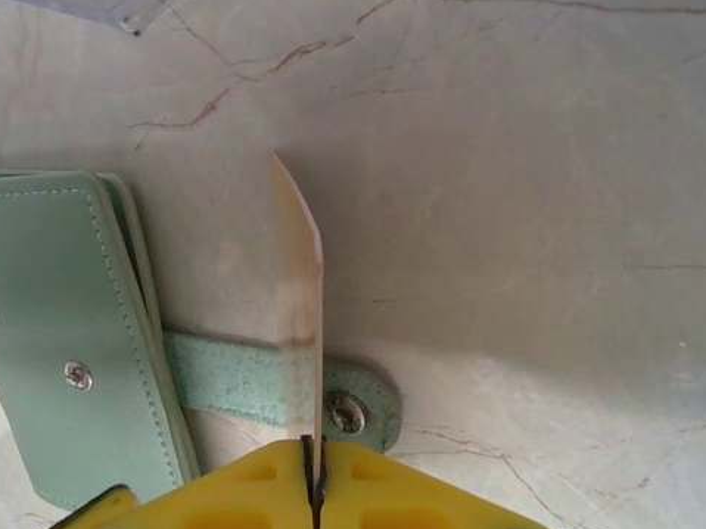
Please tell me the depth of the spot at pixel <9, 525> as seen from the camera. Use cm. Format: JSON
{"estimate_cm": 24.7}
So how far away from us is the spot at pixel <603, 494> in this picture in cm? Format: JSON
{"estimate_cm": 10.9}
For my depth test, please say which of the spot at pixel <208, 111> and the spot at pixel <680, 12> is the farther object. Format: JSON
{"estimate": "spot at pixel <208, 111>"}
The spot at pixel <394, 143> — depth in cm? Format: JSON
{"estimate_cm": 9.9}
Give me the range from the camera to the spot at pixel <360, 31>. Use cm. Format: JSON
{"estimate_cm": 9.4}
Length of the straight line joining the spot at pixel <9, 525> and the spot at pixel <680, 12> in cm? Format: JSON
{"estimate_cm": 29.9}
